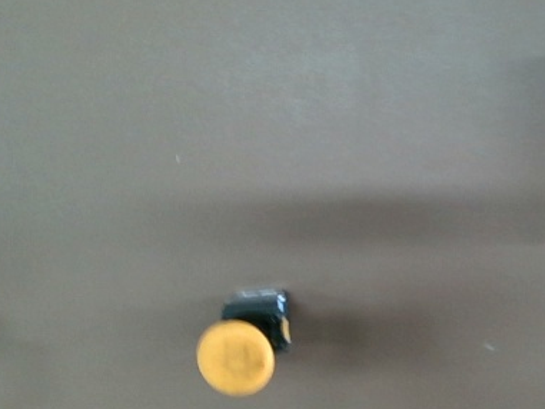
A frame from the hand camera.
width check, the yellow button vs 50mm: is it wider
No
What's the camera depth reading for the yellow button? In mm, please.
278
